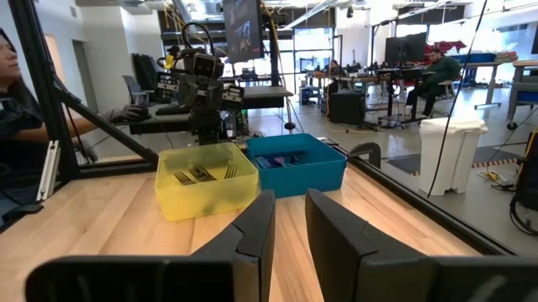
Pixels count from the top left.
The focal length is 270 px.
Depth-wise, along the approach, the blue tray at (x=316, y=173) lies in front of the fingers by 39.8 centimeters.
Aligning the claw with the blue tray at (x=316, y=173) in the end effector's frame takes 8.5 centimeters right and 17.4 centimeters down.
